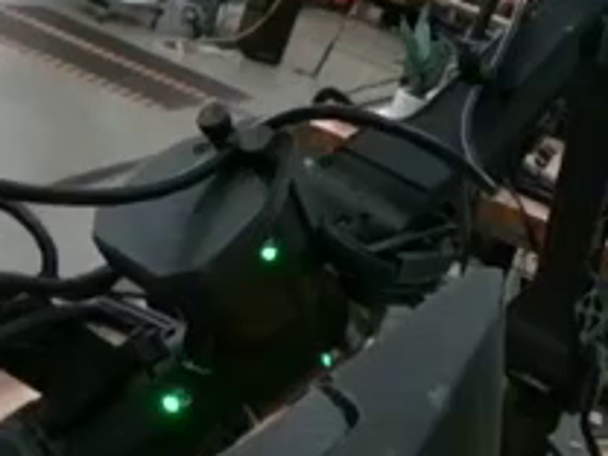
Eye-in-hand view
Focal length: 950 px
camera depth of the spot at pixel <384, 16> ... 5.8 m.
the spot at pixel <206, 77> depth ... 5.4 m.
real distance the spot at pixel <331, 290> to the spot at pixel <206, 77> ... 5.1 m.
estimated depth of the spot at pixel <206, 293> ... 0.4 m.
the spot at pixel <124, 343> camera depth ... 0.4 m.
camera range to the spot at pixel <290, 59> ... 6.1 m.
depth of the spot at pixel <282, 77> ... 5.8 m.
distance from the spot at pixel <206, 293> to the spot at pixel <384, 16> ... 5.6 m.
